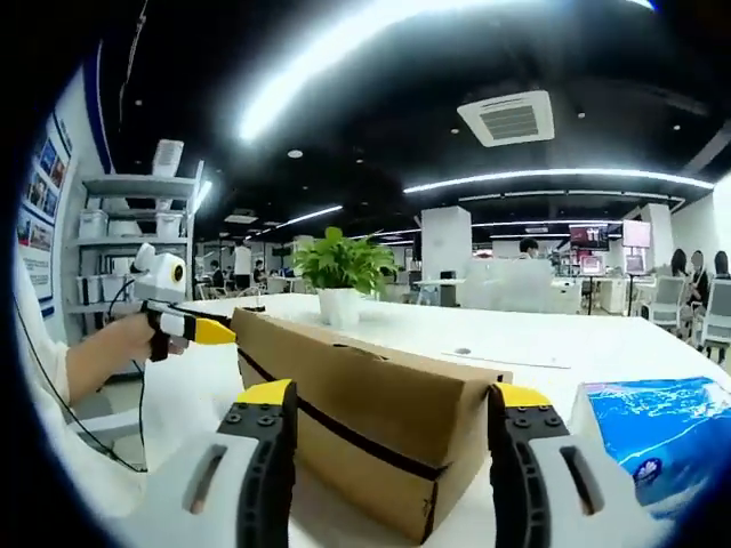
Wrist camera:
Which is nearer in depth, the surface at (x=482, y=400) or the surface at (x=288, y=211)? the surface at (x=482, y=400)
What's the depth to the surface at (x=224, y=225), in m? about 5.11 meters
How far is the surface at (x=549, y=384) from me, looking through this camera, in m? about 0.30 meters
